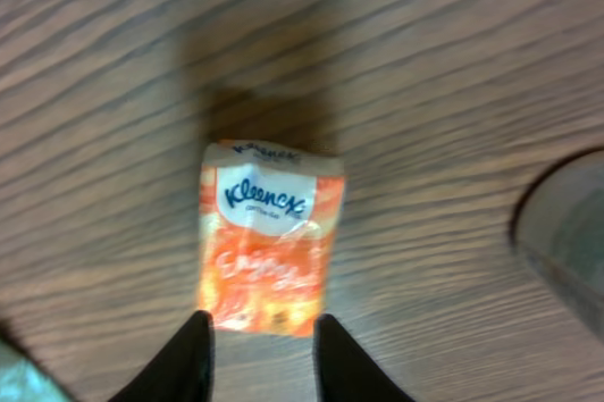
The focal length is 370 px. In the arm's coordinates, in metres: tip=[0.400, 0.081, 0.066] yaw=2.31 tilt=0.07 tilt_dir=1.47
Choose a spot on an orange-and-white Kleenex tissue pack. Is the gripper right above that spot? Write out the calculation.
Orange-and-white Kleenex tissue pack: pixel (273, 186)
Going straight down, the gripper lands at: (263, 261)
Gap right in the picture ≈ 0.003 m
Gap up in the picture ≈ 0.026 m
Picture right, in the arm's axes = (cos(yaw), sin(yaw)) = (cos(2.31), sin(2.31)) = (-0.674, 0.739)
Picture up, in the arm's axes = (-sin(yaw), cos(yaw)) = (-0.739, -0.674)
Move = gap right * picture right + gap up * picture up = 0.003 * (-0.674, 0.739) + 0.026 * (-0.739, -0.674) = (-0.021, -0.015) m
New position = tip + move = (0.400, 0.081) + (-0.021, -0.015) = (0.379, 0.066) m
Distance to move = sqrt((-0.021)^2 + (-0.015)^2) = 0.026 m
Lined up (within 0.02 m)? 0.026 >= 0.02, so no
